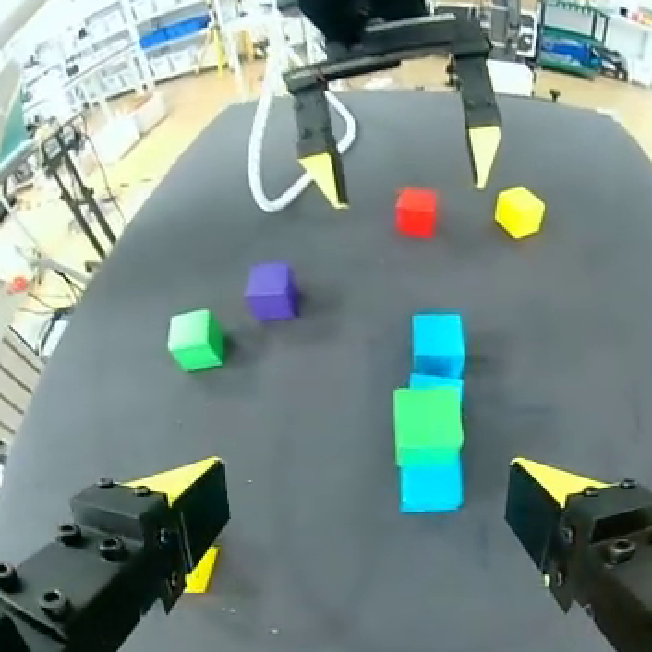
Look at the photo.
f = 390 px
(1) what is distance of the yellow cube near [519, 213] to the camera
I need it in cm. Roughly is fine.
Solution: 31 cm
(2) Exceeds 5.3 cm in width: the purple cube near [272, 294]? Return a boolean.
Solution: False
(3) So how far away from us is the purple cube near [272, 294] in this picture (cm)? Roughly is fine.
Solution: 26 cm
